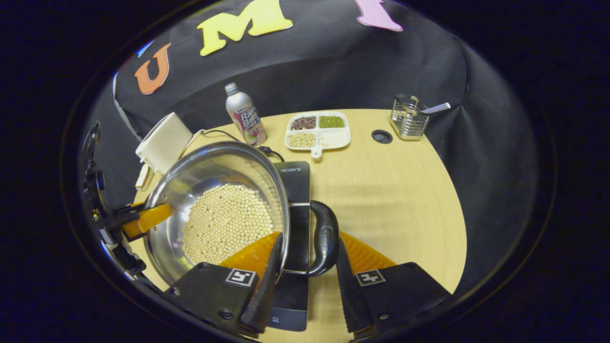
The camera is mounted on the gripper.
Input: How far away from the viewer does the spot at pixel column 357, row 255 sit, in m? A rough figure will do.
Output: 0.09
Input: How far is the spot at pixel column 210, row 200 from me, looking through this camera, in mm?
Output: 219
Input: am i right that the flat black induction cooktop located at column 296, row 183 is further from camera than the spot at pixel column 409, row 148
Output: no
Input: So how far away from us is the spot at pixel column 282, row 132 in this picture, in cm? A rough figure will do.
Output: 40
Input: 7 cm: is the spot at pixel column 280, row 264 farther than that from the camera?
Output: yes
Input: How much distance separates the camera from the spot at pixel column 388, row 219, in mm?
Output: 217
